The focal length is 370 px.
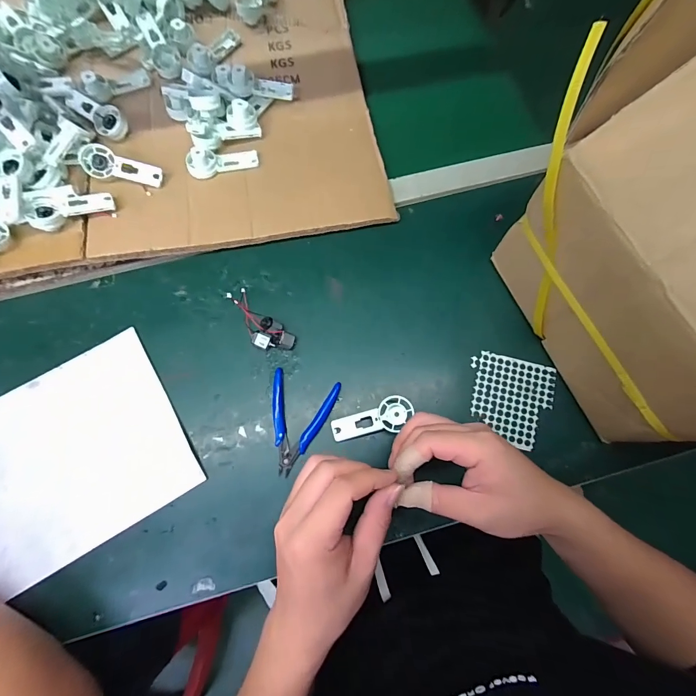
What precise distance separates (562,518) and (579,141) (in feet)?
1.02

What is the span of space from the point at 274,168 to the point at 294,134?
62 mm

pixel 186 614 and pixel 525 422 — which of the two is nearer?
pixel 525 422

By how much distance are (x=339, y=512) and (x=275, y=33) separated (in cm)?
69.2

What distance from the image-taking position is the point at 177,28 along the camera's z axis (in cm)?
53.8

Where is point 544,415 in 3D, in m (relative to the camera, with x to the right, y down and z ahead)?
(0.234, 0.081, 0.435)

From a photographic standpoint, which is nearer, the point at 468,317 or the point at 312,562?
the point at 312,562

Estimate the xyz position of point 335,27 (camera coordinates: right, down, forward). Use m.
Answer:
(-0.021, -0.513, 0.586)

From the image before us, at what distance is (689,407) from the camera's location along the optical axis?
304 millimetres

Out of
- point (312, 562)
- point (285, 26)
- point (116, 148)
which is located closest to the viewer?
point (312, 562)

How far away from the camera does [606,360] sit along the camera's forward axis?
363 mm

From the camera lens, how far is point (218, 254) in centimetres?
48.1

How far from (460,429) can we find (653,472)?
10.45 inches

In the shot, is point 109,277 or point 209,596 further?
point 109,277

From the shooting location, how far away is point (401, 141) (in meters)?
0.54

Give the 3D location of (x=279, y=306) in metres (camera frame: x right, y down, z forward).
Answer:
(-0.087, -0.052, 0.466)

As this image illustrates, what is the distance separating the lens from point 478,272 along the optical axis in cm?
48.0

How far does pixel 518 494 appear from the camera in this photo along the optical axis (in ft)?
0.95

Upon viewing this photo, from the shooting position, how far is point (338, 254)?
490 millimetres

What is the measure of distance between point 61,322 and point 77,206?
0.14 m

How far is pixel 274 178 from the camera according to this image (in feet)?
1.64

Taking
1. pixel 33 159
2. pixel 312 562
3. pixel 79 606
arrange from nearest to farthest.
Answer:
pixel 312 562 → pixel 79 606 → pixel 33 159

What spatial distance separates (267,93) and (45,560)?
642 millimetres
